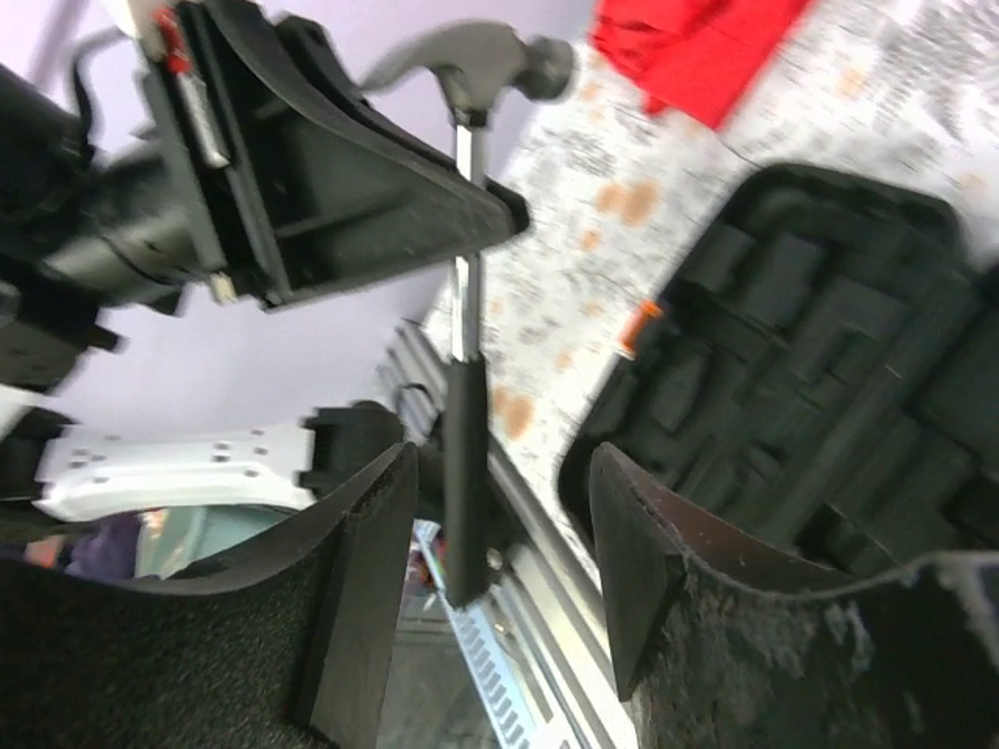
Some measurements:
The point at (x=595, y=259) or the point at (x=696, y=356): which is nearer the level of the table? The point at (x=595, y=259)
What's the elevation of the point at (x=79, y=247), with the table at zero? 32.4 cm
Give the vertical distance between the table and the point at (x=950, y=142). 0.0 cm
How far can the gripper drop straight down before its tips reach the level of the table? 22.1 cm
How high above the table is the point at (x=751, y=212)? 1.6 cm
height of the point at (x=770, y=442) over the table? 1.5 cm
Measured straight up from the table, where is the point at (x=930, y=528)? 2.5 cm
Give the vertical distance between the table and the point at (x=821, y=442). 3.0 cm
